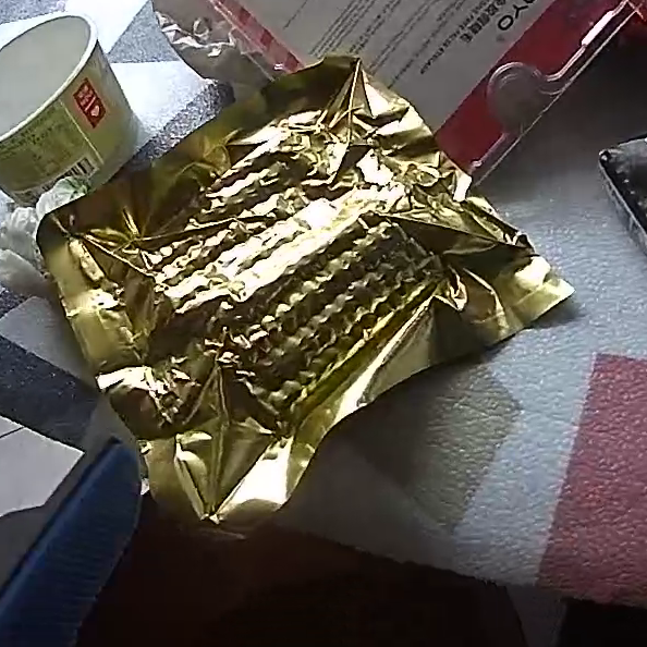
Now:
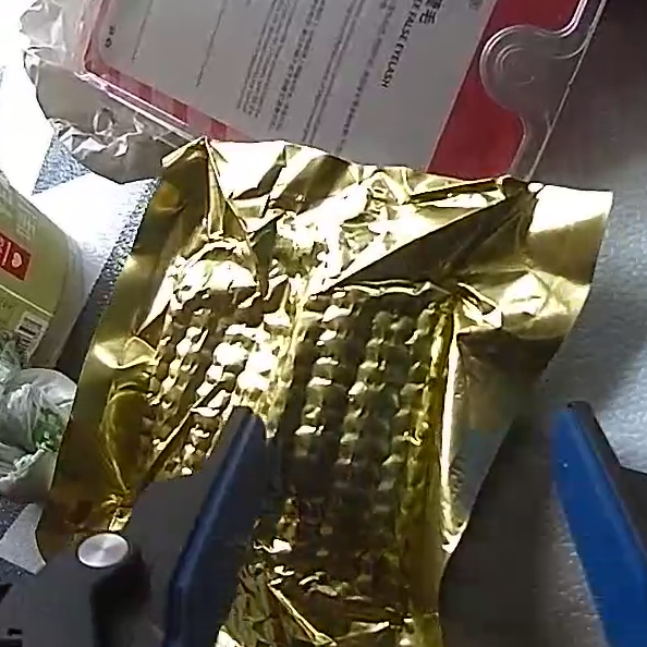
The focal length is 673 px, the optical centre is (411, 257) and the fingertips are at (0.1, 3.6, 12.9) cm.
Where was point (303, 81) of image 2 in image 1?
[366, 50]
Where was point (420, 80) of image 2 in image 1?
[446, 77]
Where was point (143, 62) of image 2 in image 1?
out of view
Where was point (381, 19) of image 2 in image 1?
[435, 27]
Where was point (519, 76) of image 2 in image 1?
[512, 96]
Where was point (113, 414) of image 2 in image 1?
[160, 230]
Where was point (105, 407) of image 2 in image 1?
[155, 224]
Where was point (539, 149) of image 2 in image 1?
[510, 146]
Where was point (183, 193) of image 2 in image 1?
[261, 97]
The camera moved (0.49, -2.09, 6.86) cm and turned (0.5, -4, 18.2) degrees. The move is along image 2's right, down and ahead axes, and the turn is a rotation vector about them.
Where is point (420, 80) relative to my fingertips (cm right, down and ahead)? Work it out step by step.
Same point in image 1: (446, 77)
Lens distortion: too large to triangulate
Depth by eye ≈ 15.4 cm
Right of the camera = (x - centre x) * depth / focal length = (420 - 411) * 15.4 / 673 = 0.2 cm
Down from the camera = (y - centre y) * depth / focal length = (80 - 257) * 15.4 / 673 = -4.1 cm
From the fingertips = (right, down, depth) - fingertips = (0.2, -4.1, 15.4) - (0.1, 3.6, 12.9) = (0.1, -7.7, 2.5) cm
Between the fingers? no
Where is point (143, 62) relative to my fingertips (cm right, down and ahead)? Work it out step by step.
Same point in image 1: out of view, so can't triangulate
Depth by eye ≈ 19.4 cm
Right of the camera ≈ -8.5 cm
Down from the camera ≈ -6.1 cm
From the fingertips = (right, down, depth) - fingertips = (-8.5, -6.1, 19.4) - (0.1, 3.6, 12.9) = (-8.6, -9.7, 6.5) cm
Between the fingers? no
